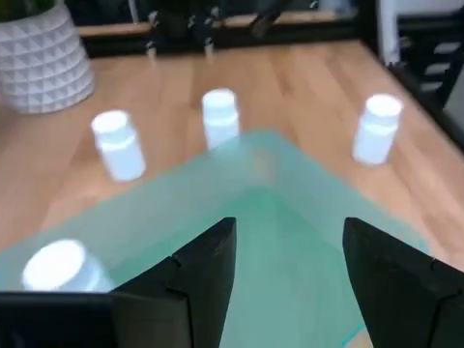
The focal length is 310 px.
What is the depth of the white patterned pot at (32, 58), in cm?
38.4
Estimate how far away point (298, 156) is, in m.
0.277
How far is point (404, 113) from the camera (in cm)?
44.1
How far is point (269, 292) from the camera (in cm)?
25.6
